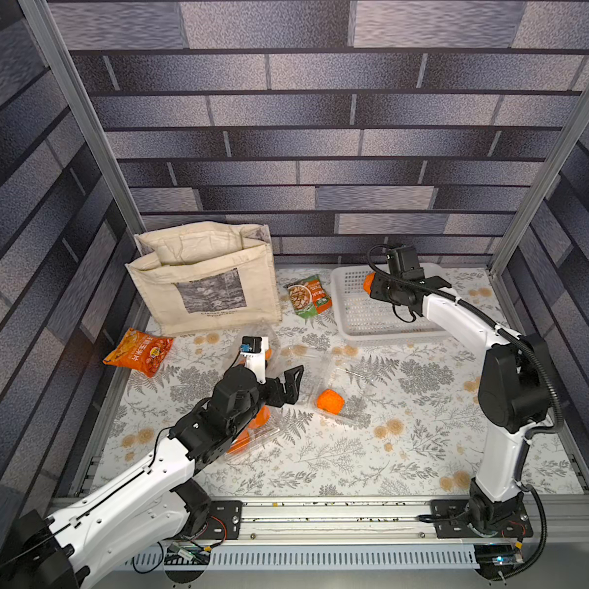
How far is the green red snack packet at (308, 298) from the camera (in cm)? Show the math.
Actual span ≈ 14.0 cm
Edges: (299, 279), (318, 316)
Apparent span = sqrt((318 - 299)^2 + (316 - 279)^2) = 42 px
Focal length ≈ 360 px
Distance = focal length * actual span / apparent span = 360 * 14.0 / 42 = 120.0 cm
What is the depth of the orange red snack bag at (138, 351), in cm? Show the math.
Actual span ≈ 10.6 cm
Edges: (132, 369), (143, 333)
Apparent span = sqrt((143 - 132)^2 + (369 - 333)^2) = 38 px
Distance = focal length * actual span / apparent span = 360 * 10.6 / 38 = 100.4 cm
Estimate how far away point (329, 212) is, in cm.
111.8
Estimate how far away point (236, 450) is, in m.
0.78
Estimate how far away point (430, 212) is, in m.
1.12
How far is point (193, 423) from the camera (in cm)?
58.8
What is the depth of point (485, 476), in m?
0.65
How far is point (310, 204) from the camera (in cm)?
109.7
